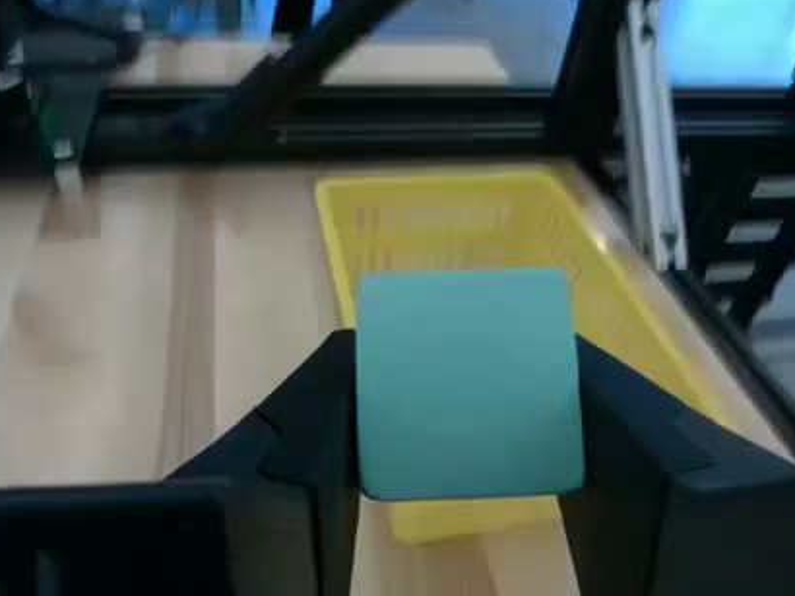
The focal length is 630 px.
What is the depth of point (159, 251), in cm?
31.3
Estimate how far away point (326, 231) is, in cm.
24.9
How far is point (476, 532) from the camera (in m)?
0.218
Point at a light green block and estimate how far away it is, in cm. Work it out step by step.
Position in the image: (468, 362)
Endpoints: (465, 273), (472, 498)
Apparent size = sqrt((472 - 465)^2 + (498 - 273)^2) = 225 px
Actual size ≈ 3.0 cm
Distance from the camera = focal length * actual size / apparent size = 630 * 3.0 / 225 = 8.4 cm
